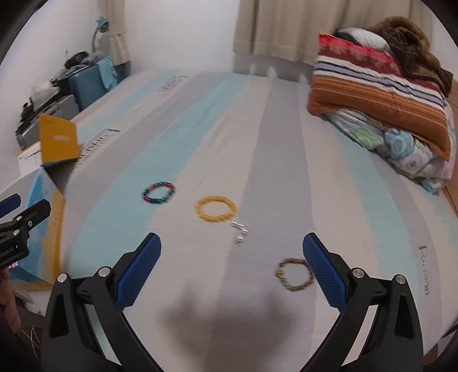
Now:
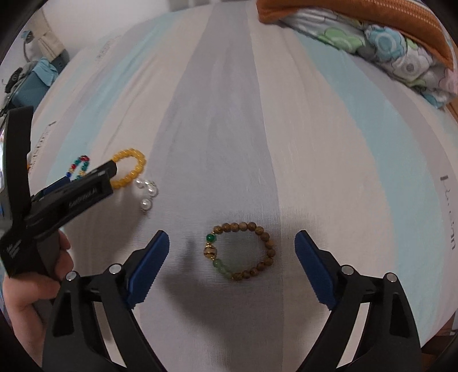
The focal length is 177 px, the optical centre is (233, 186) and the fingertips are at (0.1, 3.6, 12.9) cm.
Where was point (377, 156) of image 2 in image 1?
[373, 231]
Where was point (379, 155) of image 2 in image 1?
[375, 231]
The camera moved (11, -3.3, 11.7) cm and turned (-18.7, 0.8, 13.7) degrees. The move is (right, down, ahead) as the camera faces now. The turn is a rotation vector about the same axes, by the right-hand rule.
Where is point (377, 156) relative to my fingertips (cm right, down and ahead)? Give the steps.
In image 1: (373, 231)
Lens distortion: too large to triangulate
Depth by eye ≈ 18.4 cm
Right of the camera ≈ 20.1 cm
Down from the camera ≈ -4.3 cm
Offset = (right, down, depth) − fingertips = (20.1, -4.3, 18.4) − (0.1, 3.6, 12.9) = (20.0, -7.9, 5.5) cm
If I closed now, would that point be between the fingertips? no
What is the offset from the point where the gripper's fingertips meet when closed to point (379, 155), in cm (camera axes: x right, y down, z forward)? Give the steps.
In image 1: (375, 231)
Lens distortion: too large to triangulate
Depth by eye ≈ 18.4 cm
Right of the camera ≈ 20.8 cm
Down from the camera ≈ -4.4 cm
Offset = (right, down, depth) − fingertips = (20.8, -4.4, 18.4) − (0.1, 3.6, 12.9) = (20.7, -8.0, 5.5) cm
If I closed now, would that point be between the fingertips? no
